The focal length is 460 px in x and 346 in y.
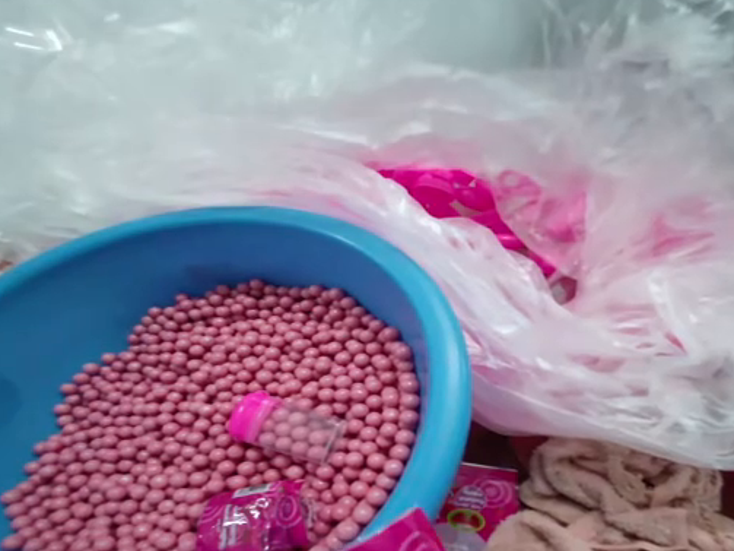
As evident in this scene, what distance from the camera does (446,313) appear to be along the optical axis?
0.226 metres

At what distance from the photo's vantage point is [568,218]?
1.078 feet

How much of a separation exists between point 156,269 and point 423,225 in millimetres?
197

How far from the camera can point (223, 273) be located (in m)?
0.357

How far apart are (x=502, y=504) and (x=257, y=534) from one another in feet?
0.450

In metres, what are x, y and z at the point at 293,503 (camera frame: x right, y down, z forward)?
(-0.036, 0.146, 0.201)

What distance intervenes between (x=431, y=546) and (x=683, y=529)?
167 millimetres

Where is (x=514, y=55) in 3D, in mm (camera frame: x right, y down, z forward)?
(94, -180, 326)

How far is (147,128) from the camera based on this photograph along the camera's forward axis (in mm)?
341

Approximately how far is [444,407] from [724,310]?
14.3 centimetres

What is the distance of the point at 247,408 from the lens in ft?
0.852

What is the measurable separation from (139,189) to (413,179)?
0.198 metres

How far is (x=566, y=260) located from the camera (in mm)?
326

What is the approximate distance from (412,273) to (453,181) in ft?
0.623

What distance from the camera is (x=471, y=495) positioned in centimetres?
24.2

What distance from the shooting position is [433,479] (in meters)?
0.164

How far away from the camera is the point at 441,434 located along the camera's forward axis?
17.7 cm

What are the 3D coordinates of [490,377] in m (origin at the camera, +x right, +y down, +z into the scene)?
(0.061, 0.066, 0.215)
